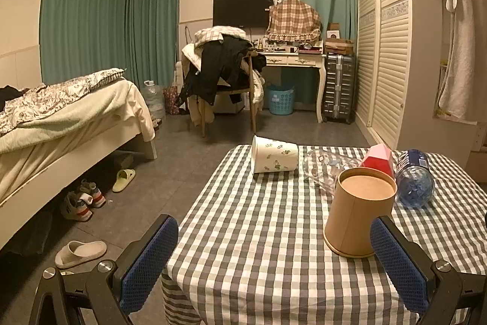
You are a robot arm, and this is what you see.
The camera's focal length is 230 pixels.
Does the white patterned cup at (x=271, y=155) fit in 0.074 meters of space side to side? Write 1 for yes and 0 for no. 1
How far is the grey-and-white checked cloth at (x=252, y=267) from me, looking through this camera? 0.24 meters
how long the white patterned cup at (x=271, y=155) is? 0.08 meters
Which one is closer up, the white patterned cup at (x=271, y=155) or the brown paper cup at (x=365, y=192)? The brown paper cup
Please compute the straight-line distance between the white patterned cup at (x=271, y=155) and the grey-and-white checked cloth at (x=252, y=267). 0.21 meters
